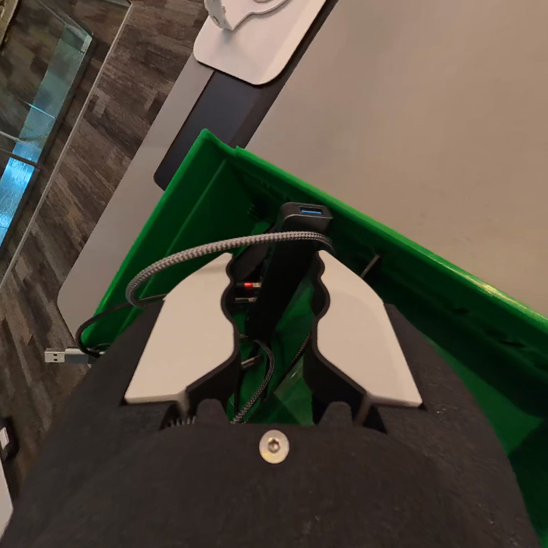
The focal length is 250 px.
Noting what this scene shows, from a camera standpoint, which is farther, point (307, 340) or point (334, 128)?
point (334, 128)

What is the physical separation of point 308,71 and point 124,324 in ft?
1.020

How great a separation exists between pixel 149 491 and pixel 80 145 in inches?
103.62

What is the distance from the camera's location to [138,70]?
5.552 feet

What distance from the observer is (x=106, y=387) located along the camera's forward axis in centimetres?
6.4

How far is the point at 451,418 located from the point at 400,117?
0.790ft

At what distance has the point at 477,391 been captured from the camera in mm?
170

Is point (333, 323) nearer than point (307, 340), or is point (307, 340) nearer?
point (333, 323)

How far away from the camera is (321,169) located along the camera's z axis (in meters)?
0.241

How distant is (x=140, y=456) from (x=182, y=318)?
4.2 centimetres

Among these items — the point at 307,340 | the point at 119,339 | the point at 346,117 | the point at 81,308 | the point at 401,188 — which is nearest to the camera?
the point at 119,339

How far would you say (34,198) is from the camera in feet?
7.275

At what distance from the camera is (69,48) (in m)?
2.150

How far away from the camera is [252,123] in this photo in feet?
0.936

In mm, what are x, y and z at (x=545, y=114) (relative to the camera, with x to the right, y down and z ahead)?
(191, -112, 170)

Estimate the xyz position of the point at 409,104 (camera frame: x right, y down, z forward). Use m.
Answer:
(0.117, -0.146, 0.211)

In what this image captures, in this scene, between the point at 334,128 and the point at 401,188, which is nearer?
the point at 401,188

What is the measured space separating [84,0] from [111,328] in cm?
353.9

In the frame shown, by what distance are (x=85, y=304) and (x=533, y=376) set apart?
51.0cm

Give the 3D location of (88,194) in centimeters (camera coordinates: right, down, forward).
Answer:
(-133.9, -57.5, 181.1)

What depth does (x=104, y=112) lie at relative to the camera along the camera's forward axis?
183.2 cm

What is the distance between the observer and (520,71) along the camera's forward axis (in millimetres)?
179

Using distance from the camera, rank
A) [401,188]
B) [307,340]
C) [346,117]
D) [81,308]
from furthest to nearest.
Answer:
[81,308] > [346,117] > [401,188] > [307,340]
